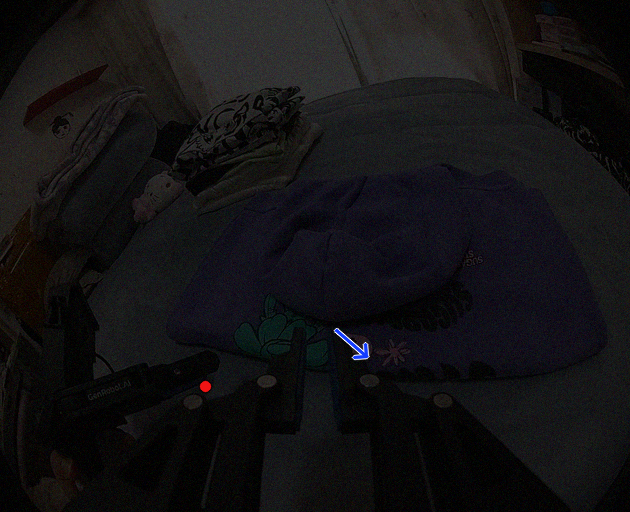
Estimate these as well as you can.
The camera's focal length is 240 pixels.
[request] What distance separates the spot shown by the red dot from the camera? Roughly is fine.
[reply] 0.22 m
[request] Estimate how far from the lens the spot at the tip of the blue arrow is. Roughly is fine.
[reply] 0.18 m
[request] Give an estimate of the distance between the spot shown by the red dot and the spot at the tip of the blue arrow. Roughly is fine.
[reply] 0.17 m
